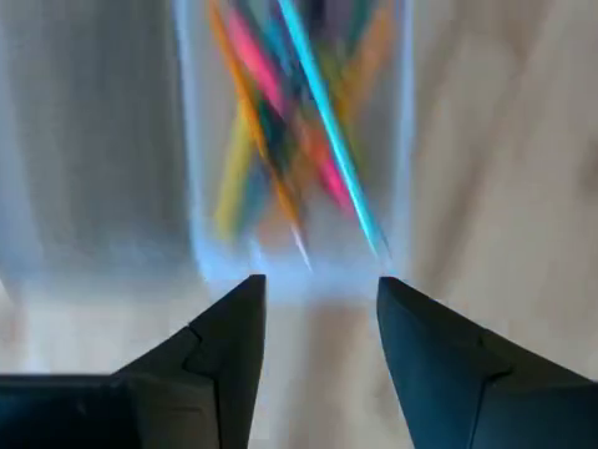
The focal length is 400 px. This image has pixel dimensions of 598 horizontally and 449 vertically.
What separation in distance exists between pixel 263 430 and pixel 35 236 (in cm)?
23.7

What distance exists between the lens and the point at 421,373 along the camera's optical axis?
0.079m

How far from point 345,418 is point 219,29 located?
293 millimetres

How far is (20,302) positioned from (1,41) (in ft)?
0.657

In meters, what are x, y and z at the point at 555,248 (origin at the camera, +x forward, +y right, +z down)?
(0.265, 0.167, 0.016)

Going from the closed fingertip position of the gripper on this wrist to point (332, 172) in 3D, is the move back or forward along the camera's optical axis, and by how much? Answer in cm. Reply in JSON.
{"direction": "forward", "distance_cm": 16.2}

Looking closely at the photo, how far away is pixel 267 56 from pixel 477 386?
0.246 m

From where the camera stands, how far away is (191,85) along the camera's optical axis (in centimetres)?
27.1

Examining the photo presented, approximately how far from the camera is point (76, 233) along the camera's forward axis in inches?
11.95

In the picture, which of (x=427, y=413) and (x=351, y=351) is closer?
(x=427, y=413)

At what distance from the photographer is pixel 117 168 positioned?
0.945 feet

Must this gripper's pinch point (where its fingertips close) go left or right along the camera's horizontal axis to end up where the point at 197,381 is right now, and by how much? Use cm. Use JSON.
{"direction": "left", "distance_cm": 2.3}

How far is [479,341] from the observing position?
70 millimetres

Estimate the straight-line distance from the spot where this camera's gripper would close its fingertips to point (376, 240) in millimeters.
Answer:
174

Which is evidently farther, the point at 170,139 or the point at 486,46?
the point at 170,139

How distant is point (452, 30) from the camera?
9.76 inches

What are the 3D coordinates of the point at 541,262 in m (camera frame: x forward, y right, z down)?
(0.268, 0.160, 0.025)

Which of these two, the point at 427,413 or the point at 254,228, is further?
the point at 254,228

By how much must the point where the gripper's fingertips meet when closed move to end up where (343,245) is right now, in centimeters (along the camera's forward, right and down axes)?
(17.1, 2.2, -0.6)

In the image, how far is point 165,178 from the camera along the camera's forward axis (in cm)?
28.6

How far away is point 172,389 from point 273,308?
10.13 inches

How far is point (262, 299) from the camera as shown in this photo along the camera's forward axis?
9.6 centimetres

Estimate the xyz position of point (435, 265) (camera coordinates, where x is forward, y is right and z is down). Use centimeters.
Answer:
(27.7, 9.3, 2.8)

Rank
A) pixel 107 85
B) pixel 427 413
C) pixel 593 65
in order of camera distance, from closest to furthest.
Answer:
pixel 427 413, pixel 593 65, pixel 107 85

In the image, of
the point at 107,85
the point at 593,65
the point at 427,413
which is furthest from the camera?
the point at 107,85

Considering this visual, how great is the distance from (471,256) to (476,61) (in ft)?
0.406

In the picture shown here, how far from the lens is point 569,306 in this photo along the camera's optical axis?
10.65 inches
